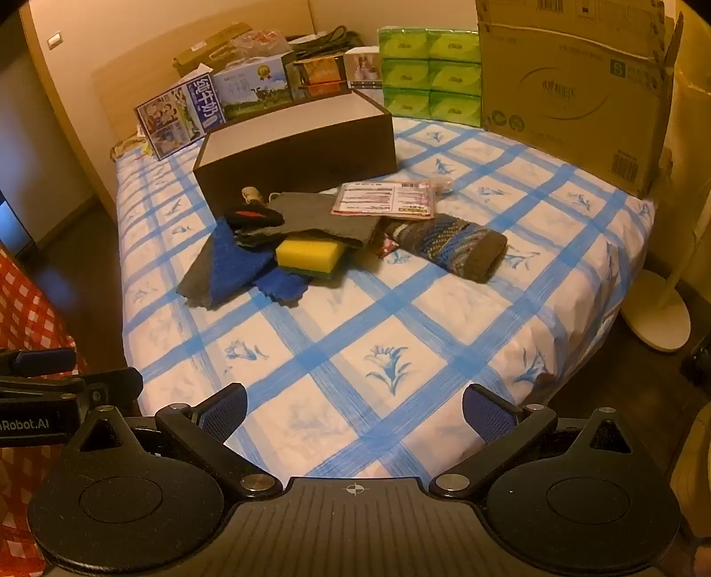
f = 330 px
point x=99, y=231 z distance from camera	189 cm
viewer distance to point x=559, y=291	34 cm
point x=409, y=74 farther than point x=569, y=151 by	16 cm
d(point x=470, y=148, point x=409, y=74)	28 cm
